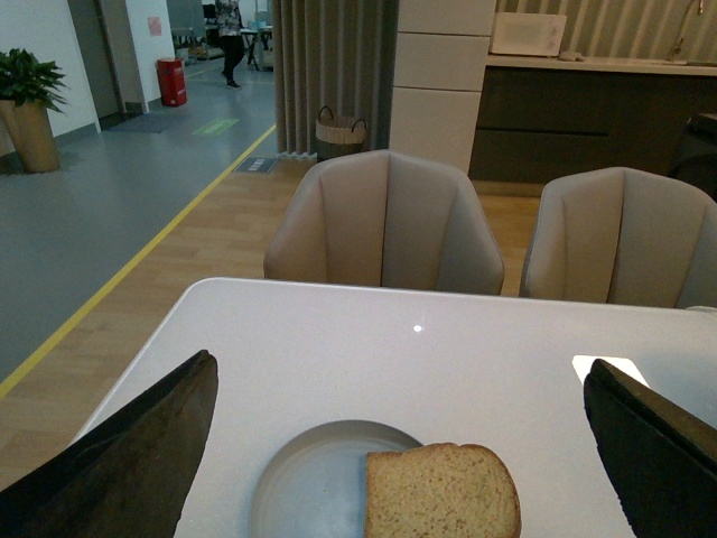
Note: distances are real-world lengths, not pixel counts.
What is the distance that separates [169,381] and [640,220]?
100.7 cm

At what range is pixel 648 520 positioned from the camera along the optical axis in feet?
0.263

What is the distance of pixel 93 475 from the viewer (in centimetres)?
6.3

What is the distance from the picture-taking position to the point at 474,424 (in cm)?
54.1

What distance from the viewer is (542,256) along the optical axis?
0.852 meters

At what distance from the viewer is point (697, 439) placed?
2.85 inches

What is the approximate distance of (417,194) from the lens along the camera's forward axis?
895 mm

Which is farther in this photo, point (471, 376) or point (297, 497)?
point (471, 376)

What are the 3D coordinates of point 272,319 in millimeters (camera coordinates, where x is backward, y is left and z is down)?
(-744, 142, 74)

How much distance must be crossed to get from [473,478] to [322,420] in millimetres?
197

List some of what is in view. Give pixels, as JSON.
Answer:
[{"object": "potted plant", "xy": [29, 95]}, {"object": "wicker basket", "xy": [341, 131]}, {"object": "red bin", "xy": [169, 81]}]

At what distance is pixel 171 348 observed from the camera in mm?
664

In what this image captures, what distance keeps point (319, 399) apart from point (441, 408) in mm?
156

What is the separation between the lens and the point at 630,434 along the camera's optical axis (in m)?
0.084

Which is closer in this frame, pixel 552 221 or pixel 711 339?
pixel 711 339

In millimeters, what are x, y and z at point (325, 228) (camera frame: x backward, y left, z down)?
(-905, 66, -96)
